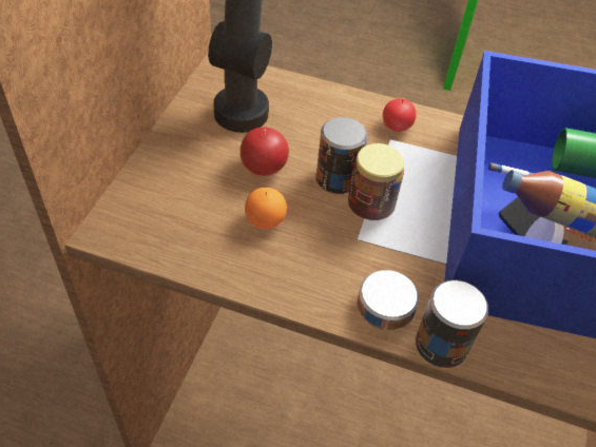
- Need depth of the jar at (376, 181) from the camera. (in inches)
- about 39.5 inches
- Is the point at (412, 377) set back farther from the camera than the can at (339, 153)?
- yes
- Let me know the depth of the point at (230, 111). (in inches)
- about 46.3 inches
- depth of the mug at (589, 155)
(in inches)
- about 42.1 inches
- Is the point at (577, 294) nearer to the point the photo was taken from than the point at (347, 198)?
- yes
